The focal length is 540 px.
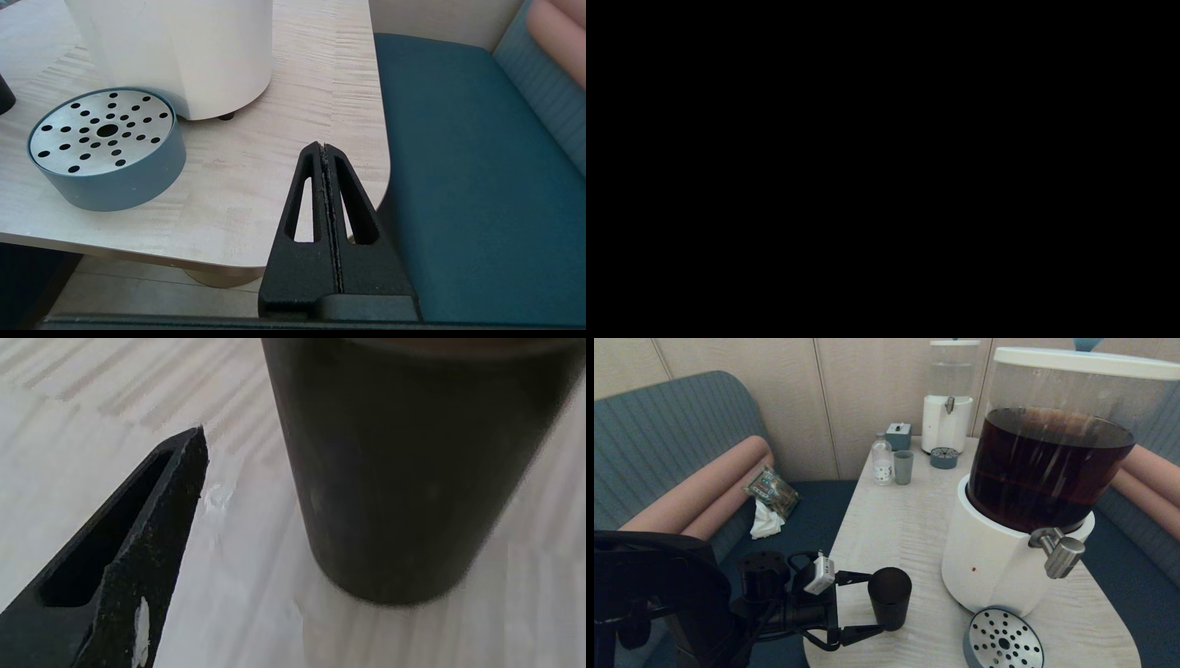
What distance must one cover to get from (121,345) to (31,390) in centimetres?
4.9

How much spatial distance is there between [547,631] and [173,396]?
0.639 ft

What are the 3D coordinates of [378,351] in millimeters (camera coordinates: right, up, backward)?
(16, 28, -94)

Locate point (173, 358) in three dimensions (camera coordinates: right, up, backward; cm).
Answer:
(-6.1, 7.5, -28.1)

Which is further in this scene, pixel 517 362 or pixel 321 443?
pixel 321 443

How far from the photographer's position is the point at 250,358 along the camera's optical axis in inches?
10.88

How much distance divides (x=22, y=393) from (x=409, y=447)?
0.747 ft

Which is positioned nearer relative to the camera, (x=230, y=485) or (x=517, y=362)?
(x=517, y=362)

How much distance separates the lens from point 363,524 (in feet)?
0.493

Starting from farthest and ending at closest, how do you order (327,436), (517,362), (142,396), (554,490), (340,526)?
1. (142,396)
2. (554,490)
3. (340,526)
4. (327,436)
5. (517,362)

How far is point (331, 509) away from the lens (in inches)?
6.04

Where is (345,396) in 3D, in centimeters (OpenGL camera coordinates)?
(1.1, 2.2, -10.9)

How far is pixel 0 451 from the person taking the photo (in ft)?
0.831

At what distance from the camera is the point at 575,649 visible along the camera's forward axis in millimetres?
175

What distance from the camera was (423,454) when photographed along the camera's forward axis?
0.385 ft

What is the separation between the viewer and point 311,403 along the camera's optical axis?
0.118 m

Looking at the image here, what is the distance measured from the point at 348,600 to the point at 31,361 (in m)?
0.212

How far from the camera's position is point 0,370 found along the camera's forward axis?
28.7cm

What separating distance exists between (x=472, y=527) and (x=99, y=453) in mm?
170

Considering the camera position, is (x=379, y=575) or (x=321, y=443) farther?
(x=379, y=575)

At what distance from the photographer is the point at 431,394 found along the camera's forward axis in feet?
0.329

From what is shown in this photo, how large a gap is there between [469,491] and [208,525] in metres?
0.117

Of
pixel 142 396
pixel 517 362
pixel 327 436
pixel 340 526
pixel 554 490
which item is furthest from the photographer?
pixel 142 396
